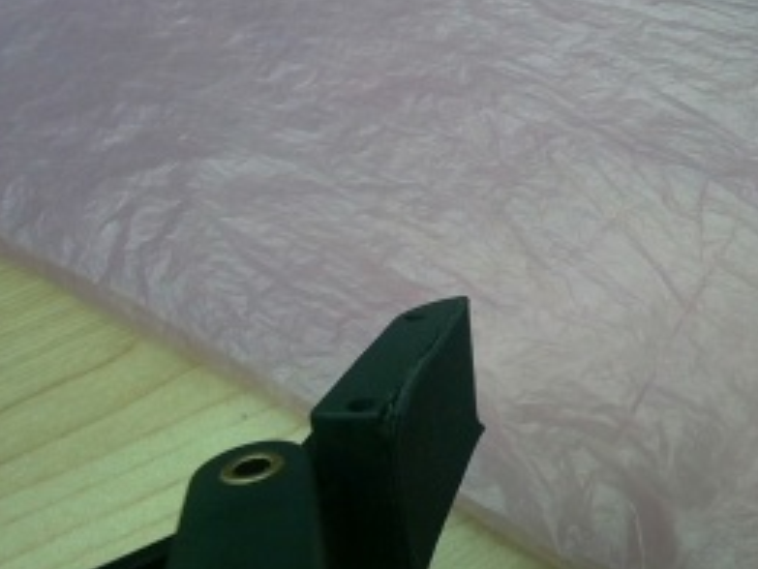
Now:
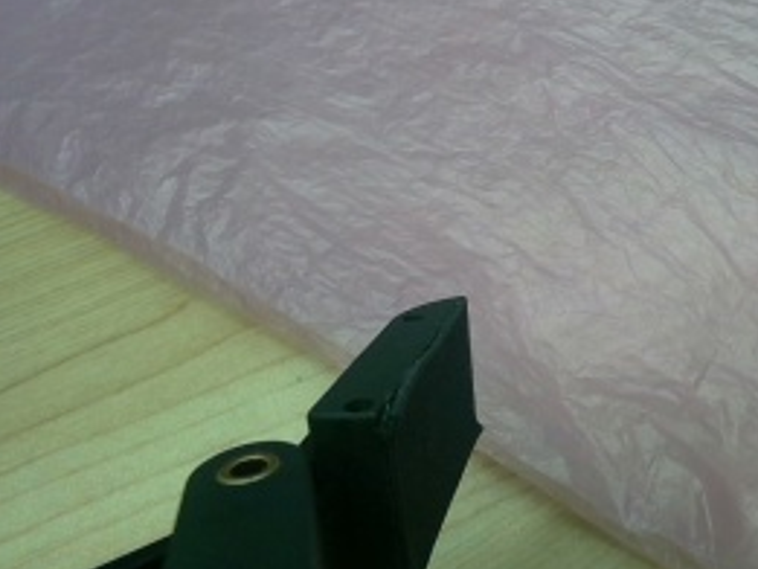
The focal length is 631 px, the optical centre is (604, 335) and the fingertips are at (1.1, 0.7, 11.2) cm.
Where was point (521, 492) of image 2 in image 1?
[459, 522]
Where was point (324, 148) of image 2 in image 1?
[269, 184]
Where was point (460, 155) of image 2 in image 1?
[405, 187]
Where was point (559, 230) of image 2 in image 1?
[501, 259]
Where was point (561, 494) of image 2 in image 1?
[498, 523]
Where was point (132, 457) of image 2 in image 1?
[74, 502]
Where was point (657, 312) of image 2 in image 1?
[597, 336]
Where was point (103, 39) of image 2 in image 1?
[53, 85]
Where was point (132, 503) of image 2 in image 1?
[73, 549]
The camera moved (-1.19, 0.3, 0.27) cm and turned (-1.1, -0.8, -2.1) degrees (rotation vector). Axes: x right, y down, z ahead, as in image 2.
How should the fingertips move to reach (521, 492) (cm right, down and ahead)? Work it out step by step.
Match in image 1: (459, 522)
Lens distortion: small
With the camera's turn undone = (459, 522) rotated by (1.1, 0.8, 2.1) degrees = (463, 503)
Disparity in x = 463 - 521 = -58 px
Pixels from centre = 463 - 604 = -141 px
Depth = (focal length × move right - pixels from centre × move ahead) / disparity = (631 × (-1.19) - (-141) × 0.27) / (-58) = (-750.89 - (-38.07)) / (-58) = -712.82 / (-58) = 12.3 cm
Right of the camera = (x - centre x) × depth / focal length = (521 - 604) × 12.3 / 631 = -1.6 cm
Down from the camera = (y - centre y) × depth / focal length = (492 - 335) × 12.3 / 631 = 3.1 cm
Offset = (right, down, depth) - fingertips = (-1.6, 3.1, 12.3) - (1.1, 0.7, 11.2) = (-2.7, 2.4, 1.1) cm
Between the fingers? no
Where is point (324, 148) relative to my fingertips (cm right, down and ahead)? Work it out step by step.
Match in image 1: (269, 184)
Lens distortion: small
With the camera's turn undone = (269, 184) rotated by (1.1, 0.8, 2.1) degrees = (285, 160)
Disparity in x = 285 - 324 = -39 px
Pixels from centre = 285 - 604 = -319 px
Depth = (focal length × move right - pixels from centre × move ahead) / disparity = (631 × (-1.19) - (-319) × 0.27) / (-39) = (-750.89 - (-86.13)) / (-39) = -664.76 / (-39) = 17.0 cm
Right of the camera = (x - centre x) × depth / focal length = (324 - 604) × 17.0 / 631 = -7.5 cm
Down from the camera = (y - centre y) × depth / focal length = (148 - 335) × 17.0 / 631 = -5.0 cm
Offset = (right, down, depth) - fingertips = (-7.5, -5.0, 17.0) - (1.1, 0.7, 11.2) = (-8.6, -5.7, 5.8) cm
Between the fingers? no
